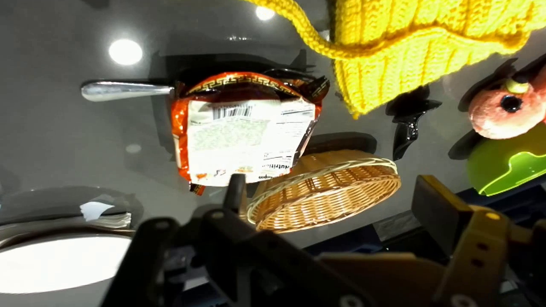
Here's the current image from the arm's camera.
1. Of the red packet at pixel [245, 136] and the wicker basket at pixel [329, 205], which sits deeper in the scene? Answer in a sentence.
It's the wicker basket.
2. How far back from the lens is the silvery handle at pixel [126, 91]? Tell me briefly.
25.3 cm or so.
3. I'd like to know which is nearer the camera: the spot at [471, 155] or the spot at [14, 114]. Tell me briefly.
Looks like the spot at [14, 114].
4. Estimate how far from the lens the spot at [183, 62] is. Answer in a sentence.
I'd say 24.8 cm.
5. The spot at [348, 54] and the spot at [464, 280]: which is further from the camera? Answer in a sentence.
The spot at [348, 54] is more distant.
6. Guess how far the spot at [457, 282] is from the lens. Tell me briefly.
Looks like 7.5 cm.
7. Tell me the distance from the camera to the spot at [212, 44]. Tell me briefly.
Somewhere near 24.2 cm.
8. Between the wicker basket at pixel [329, 205] and the silvery handle at pixel [126, 91], what's the distance? Tell me briefly.
Estimated: 33.7 cm.
